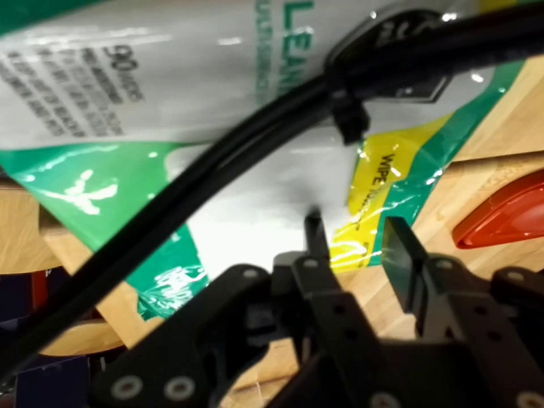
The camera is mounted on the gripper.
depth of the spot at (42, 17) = 8.7 cm
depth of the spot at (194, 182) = 12.5 cm
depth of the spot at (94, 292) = 12.5 cm
